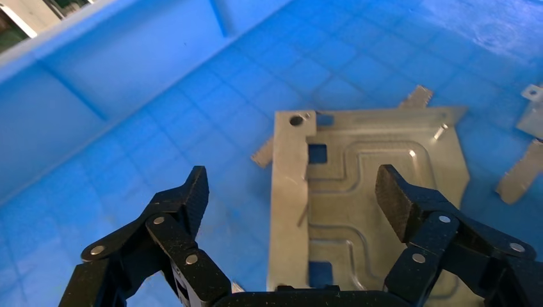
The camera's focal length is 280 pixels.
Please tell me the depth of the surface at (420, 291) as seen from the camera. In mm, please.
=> 74 millimetres
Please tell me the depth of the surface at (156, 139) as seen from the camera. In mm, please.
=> 245 millimetres
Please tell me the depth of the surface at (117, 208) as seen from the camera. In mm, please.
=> 216 millimetres
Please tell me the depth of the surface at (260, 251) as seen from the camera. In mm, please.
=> 182 millimetres
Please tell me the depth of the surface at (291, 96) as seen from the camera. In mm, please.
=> 245 millimetres
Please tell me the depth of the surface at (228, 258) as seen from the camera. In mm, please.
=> 183 millimetres
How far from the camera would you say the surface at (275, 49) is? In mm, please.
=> 279 millimetres
